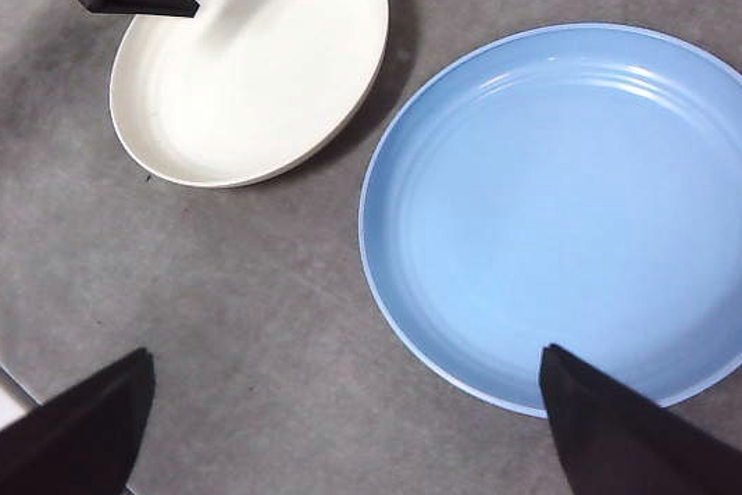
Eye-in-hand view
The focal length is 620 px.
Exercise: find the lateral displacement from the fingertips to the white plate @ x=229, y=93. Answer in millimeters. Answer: Left 80 millimeters
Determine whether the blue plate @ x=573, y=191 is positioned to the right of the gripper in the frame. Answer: Yes
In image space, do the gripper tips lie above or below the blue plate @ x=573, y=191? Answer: Below
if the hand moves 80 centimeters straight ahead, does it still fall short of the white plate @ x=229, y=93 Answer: No
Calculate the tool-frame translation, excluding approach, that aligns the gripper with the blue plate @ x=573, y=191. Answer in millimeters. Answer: Right 115 millimeters; down 32 millimeters
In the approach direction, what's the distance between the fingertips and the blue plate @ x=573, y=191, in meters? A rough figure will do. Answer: 0.20 meters
